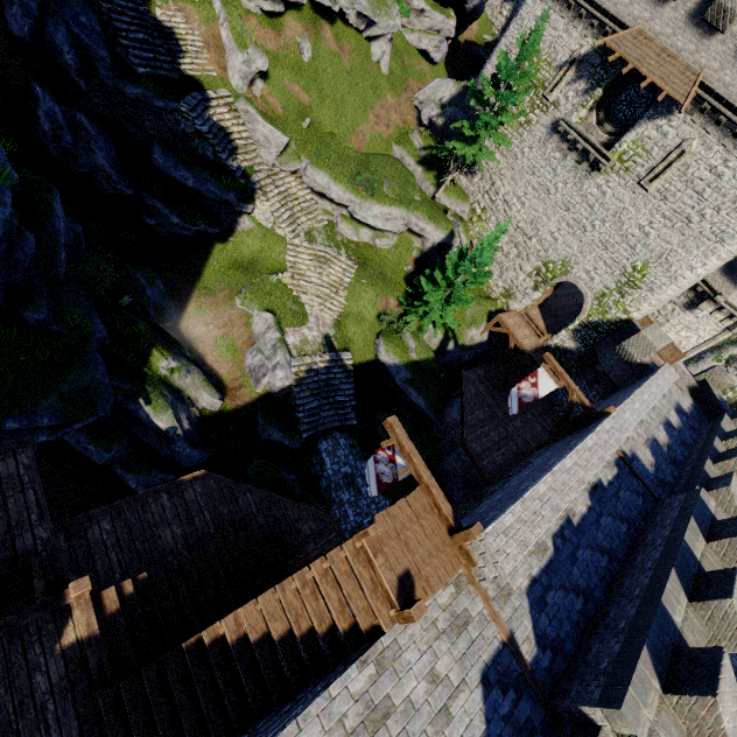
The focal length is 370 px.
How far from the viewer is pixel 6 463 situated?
29.2 feet

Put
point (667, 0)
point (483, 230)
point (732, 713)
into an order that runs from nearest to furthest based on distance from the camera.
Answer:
point (732, 713) → point (667, 0) → point (483, 230)

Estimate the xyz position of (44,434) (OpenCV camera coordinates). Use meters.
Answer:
(-9.62, 1.95, 11.12)

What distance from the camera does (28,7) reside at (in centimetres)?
1376

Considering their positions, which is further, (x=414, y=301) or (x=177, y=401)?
(x=414, y=301)

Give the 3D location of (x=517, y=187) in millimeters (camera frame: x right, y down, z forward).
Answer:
(10318, -12600, 25831)

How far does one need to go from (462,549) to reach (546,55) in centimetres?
2890

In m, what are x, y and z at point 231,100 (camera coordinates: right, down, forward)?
(-7.27, -14.20, 19.75)

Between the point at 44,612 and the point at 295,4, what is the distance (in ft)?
97.7

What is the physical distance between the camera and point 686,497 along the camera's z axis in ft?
43.8

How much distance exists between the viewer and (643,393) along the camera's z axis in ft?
56.6

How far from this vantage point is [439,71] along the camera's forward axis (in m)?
32.2

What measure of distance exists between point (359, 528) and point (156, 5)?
88.4ft

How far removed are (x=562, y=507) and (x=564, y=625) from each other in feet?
9.15

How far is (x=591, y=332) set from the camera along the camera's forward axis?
2426 cm

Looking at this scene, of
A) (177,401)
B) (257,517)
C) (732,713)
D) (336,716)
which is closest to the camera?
(336,716)

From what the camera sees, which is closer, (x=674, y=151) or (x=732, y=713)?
(x=732, y=713)

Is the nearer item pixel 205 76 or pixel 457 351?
pixel 205 76

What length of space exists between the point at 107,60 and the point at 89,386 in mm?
14104

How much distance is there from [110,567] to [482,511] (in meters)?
10.6

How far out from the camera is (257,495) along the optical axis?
13.5 metres

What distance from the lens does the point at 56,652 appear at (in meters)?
7.07

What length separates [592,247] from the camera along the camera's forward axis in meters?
23.2
